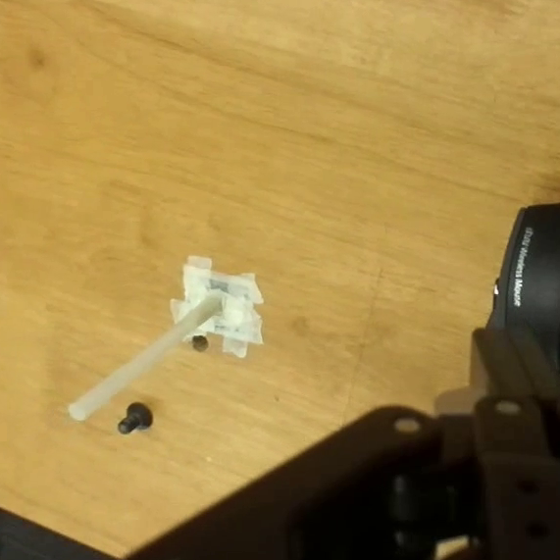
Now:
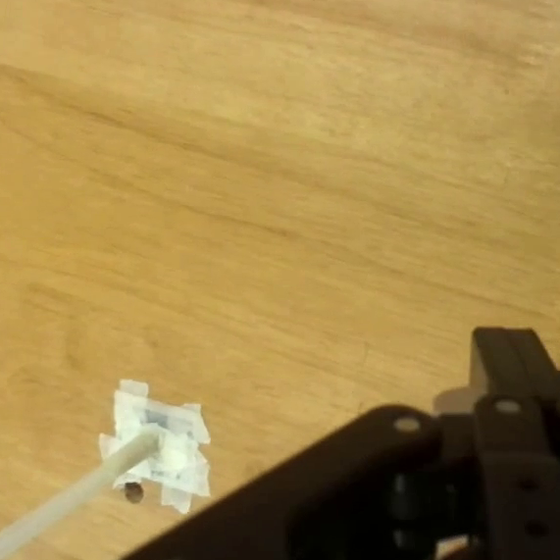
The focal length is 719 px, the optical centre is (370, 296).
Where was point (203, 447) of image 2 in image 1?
[257, 306]
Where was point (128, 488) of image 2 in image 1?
[195, 341]
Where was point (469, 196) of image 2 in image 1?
[467, 112]
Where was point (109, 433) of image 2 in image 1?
[179, 298]
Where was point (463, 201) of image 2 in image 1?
[462, 115]
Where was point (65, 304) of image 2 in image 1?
[139, 196]
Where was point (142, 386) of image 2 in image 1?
[206, 261]
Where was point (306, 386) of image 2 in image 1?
[339, 257]
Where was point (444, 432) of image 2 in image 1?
on the gripper
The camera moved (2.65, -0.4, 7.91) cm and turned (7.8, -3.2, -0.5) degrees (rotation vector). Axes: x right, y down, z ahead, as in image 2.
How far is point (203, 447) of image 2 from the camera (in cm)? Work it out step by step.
In image 1: (257, 306)
Lens distortion: small
With the camera's turn undone = (257, 306) rotated by (-7.8, 3.2, 0.5) degrees = (296, 403)
Disparity in x = 296 − 203 = 93 px
Pixels from centre = 296 − 370 = -74 px
Depth = (focal length × move right − pixels from centre × move ahead) / disparity = (719 × 2.65 − (-74) × 7.91) / 93 = (1905.35 − (-585.34)) / 93 = 2490.69 / 93 = 26.8 cm
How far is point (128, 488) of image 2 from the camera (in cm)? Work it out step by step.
In image 1: (195, 341)
Lens distortion: small
With the camera's turn undone = (195, 341) rotated by (-7.8, 3.2, 0.5) degrees = (234, 438)
Disparity in x = 234 − 128 = 106 px
Pixels from centre = 234 − 370 = -136 px
Depth = (focal length × move right − pixels from centre × move ahead) / disparity = (719 × 2.65 − (-136) × 7.91) / 106 = (1905.35 − (-1075.76)) / 106 = 2981.11 / 106 = 28.1 cm
